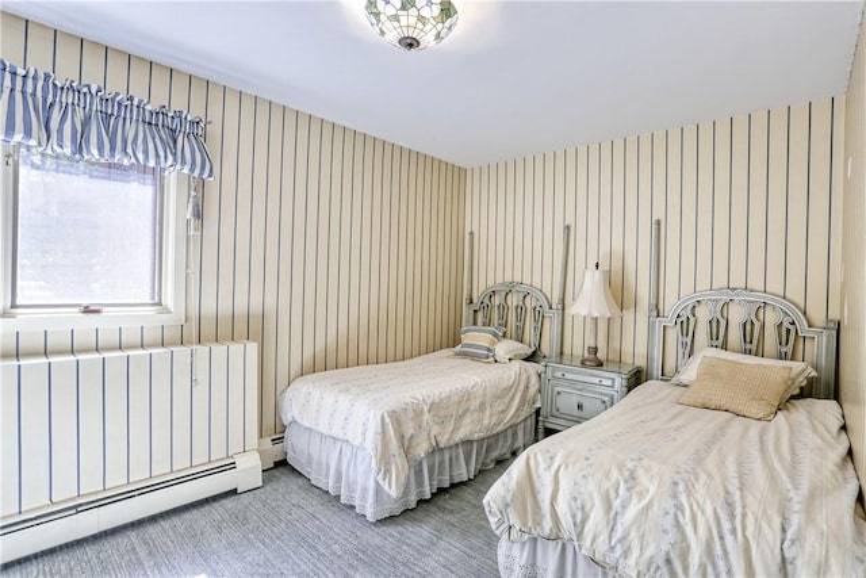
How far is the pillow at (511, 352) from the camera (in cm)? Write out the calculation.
Endpoints: (494, 350), (533, 350)
Real size ≈ 32.4 cm
Size in pixels = 533 - 494 = 39 px
Focal length ≈ 440 px
Distance = focal length × real size / size in pixels = 440 × 32.4 / 39 = 365.5 cm
